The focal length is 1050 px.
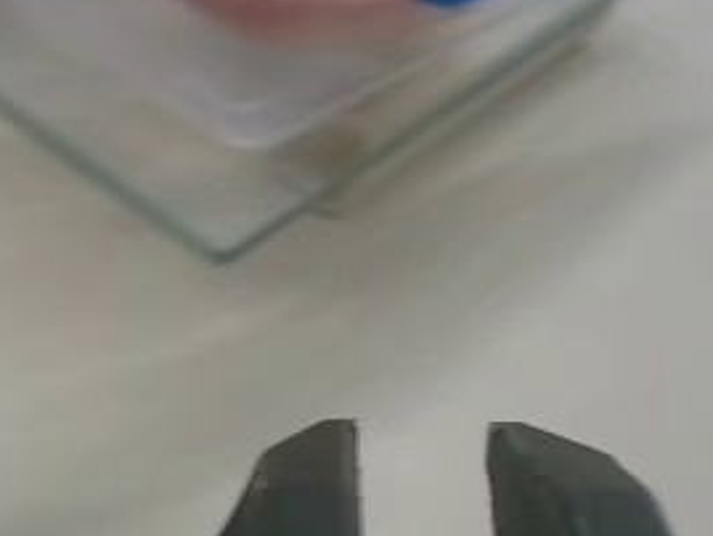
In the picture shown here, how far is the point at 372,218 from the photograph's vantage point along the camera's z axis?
204 mm

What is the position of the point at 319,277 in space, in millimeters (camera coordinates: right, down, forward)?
(-7, 2, 191)

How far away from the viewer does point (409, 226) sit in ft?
0.673

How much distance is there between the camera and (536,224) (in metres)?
0.214

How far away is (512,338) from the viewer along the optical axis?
190mm

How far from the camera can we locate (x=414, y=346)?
0.183 m

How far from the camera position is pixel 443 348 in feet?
0.604

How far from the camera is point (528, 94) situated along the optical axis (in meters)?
0.243

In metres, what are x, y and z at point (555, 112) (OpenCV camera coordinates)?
(0.045, -0.034, 0.241)

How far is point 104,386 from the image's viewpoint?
0.543ft

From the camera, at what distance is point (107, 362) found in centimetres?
16.9

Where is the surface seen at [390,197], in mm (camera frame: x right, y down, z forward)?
(7, -13, 209)

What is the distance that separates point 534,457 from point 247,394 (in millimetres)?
93
